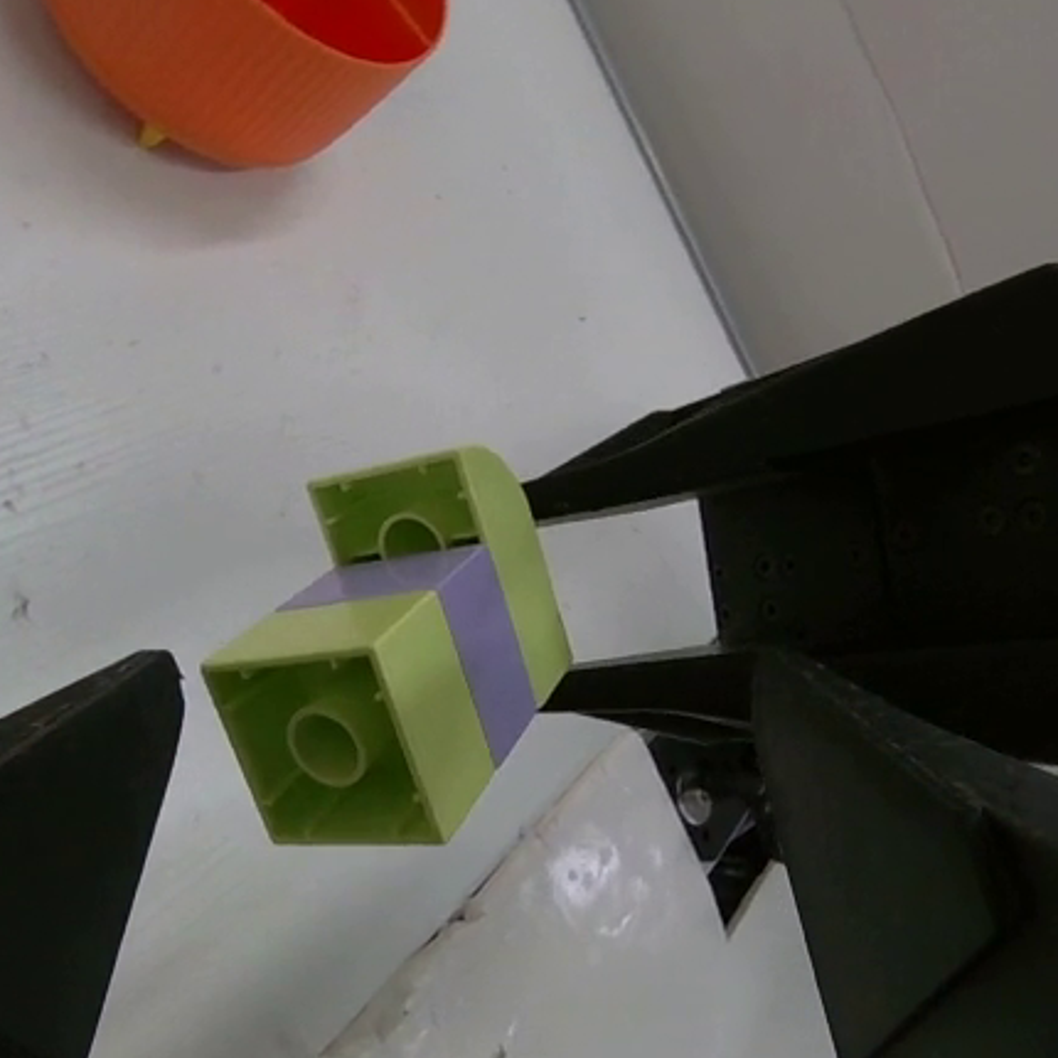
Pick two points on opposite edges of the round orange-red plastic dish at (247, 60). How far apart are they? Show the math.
True size ≈ 12.3 cm
Edge pixels: (84, 63), (417, 63)
Apparent size = 417 − 84 = 333 px
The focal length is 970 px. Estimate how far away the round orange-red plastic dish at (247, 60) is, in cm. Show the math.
Distance = focal length × true size / apparent size = 970 × 12.3 / 333 = 35.8 cm
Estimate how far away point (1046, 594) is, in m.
0.164
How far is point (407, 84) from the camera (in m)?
0.526
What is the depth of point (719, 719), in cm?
17.7
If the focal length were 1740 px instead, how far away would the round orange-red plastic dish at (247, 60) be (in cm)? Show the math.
Distance = focal length × true size / apparent size = 1740 × 12.3 / 333 = 64.3 cm
